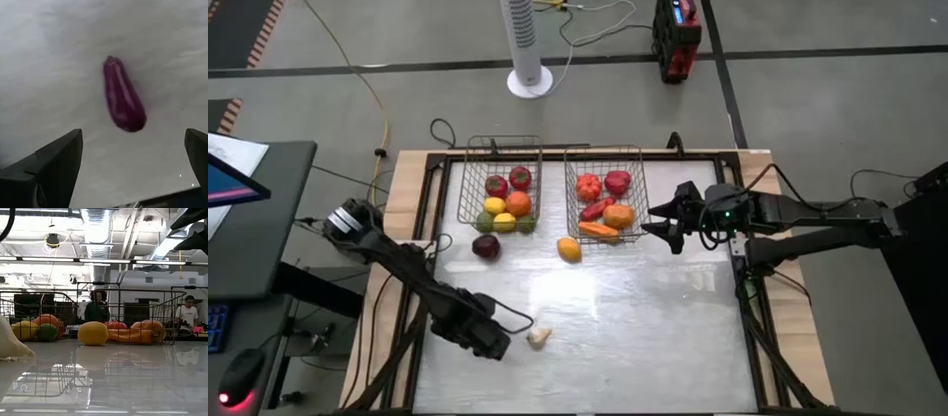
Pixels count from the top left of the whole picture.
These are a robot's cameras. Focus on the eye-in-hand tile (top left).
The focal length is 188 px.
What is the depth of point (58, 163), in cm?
7.4
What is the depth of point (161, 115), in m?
0.164
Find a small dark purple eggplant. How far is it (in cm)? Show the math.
Location: (123, 101)
Endpoints: (104, 63), (136, 131)
Span in the image = √((136 - 104)² + (131 - 63)²) = 75 px
Real span ≈ 5.4 cm
Distance from the camera = focal length · real span / span in the image = 188 · 5.4 / 75 = 13.5 cm
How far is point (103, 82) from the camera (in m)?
0.141
